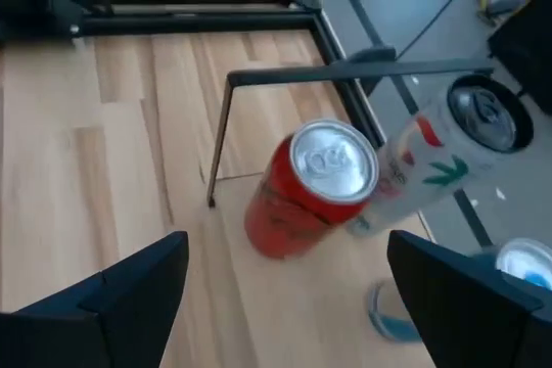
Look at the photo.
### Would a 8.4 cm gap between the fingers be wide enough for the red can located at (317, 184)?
Yes

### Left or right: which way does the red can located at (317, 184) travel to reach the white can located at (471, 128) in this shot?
Right

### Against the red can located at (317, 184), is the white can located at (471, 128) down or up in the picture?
Up

